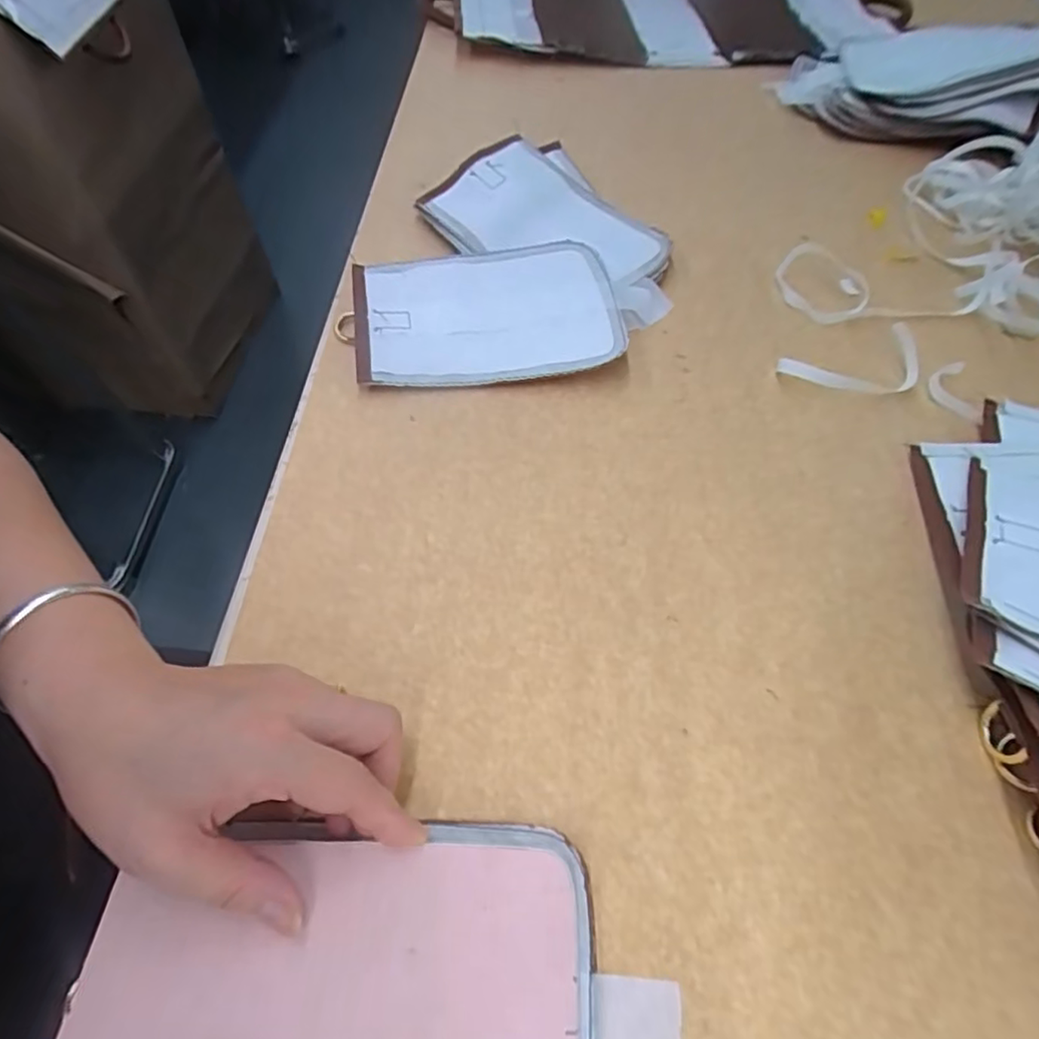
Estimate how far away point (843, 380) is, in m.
0.39
